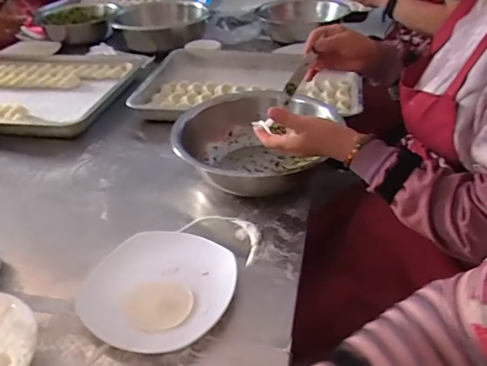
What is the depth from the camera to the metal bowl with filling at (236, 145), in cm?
76.7
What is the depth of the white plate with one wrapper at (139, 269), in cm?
55.1
